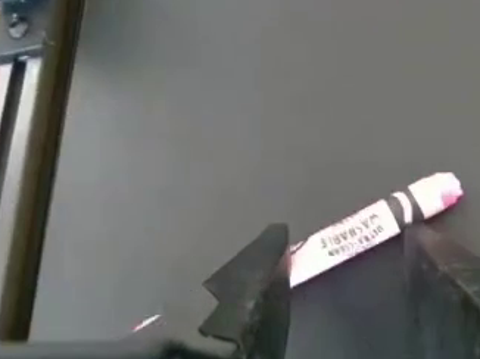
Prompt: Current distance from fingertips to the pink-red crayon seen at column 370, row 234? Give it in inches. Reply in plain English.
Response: Straight-line range from the fingertips to the pink-red crayon seen at column 370, row 234: 0.3 in.

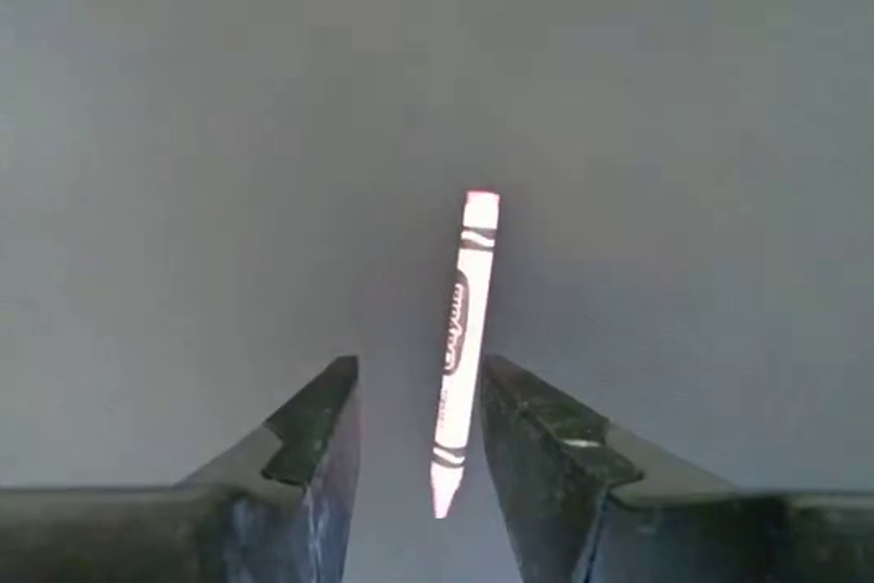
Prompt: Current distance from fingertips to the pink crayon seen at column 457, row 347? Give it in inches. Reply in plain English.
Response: Straight-line range from the fingertips to the pink crayon seen at column 457, row 347: 1.5 in.

